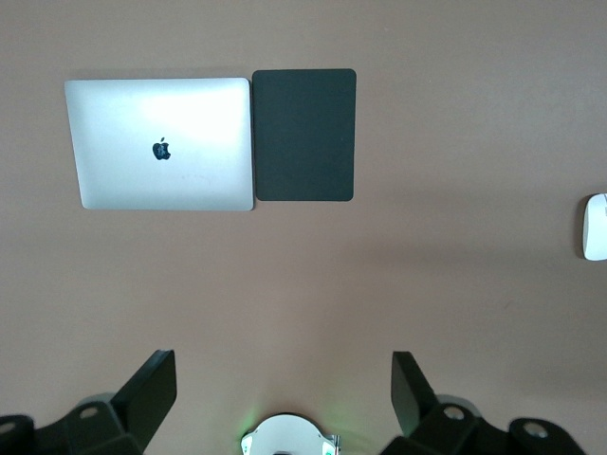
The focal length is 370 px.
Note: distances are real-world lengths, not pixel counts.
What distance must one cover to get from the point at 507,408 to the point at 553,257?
0.306 m

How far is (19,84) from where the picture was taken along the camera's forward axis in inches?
23.54

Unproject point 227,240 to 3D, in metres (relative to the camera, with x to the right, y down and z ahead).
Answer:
(-0.139, 0.015, 0.644)

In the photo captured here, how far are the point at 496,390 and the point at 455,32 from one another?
0.631 meters

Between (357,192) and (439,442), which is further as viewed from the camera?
(357,192)

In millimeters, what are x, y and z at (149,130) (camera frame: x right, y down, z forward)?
(-256, -165, 597)

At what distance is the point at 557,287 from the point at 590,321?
0.304ft

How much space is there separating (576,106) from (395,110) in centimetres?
27.9

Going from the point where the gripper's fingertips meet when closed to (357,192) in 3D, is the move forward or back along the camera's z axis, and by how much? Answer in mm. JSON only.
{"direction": "forward", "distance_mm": 449}

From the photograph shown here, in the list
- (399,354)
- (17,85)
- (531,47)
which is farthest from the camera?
(17,85)

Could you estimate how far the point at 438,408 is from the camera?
0.359 ft

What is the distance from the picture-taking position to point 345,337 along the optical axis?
679 mm

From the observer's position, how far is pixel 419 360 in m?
0.683

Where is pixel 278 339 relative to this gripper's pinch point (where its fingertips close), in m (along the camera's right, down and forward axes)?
(-0.042, 0.140, 0.523)

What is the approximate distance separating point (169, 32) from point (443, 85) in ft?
1.424

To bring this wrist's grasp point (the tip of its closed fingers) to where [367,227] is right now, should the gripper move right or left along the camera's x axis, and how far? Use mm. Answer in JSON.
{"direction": "right", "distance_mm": 114}

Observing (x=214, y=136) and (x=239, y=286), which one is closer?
(x=214, y=136)

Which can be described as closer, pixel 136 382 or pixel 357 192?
pixel 136 382

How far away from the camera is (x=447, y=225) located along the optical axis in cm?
62.0

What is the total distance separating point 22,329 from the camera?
70.9 centimetres

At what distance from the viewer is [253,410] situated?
0.728 metres

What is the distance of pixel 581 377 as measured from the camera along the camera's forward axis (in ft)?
2.216

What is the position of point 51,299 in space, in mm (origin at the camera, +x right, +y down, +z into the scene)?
(-483, 128, 690)

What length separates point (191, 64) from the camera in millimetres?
577

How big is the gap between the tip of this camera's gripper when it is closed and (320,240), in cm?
47.6

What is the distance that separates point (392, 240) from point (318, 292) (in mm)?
160

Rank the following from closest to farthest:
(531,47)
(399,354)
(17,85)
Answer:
(399,354), (531,47), (17,85)
